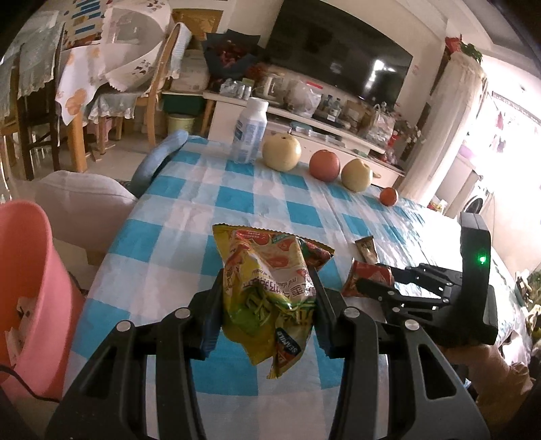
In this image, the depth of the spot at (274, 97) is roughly 124 cm.
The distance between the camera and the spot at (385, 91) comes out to 134 cm.
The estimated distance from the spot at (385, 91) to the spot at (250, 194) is 183 cm.
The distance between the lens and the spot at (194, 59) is 106 cm.
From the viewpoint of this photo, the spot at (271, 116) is 132 cm away.
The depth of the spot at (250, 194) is 33 cm.
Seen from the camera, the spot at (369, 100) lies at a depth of 141 cm.
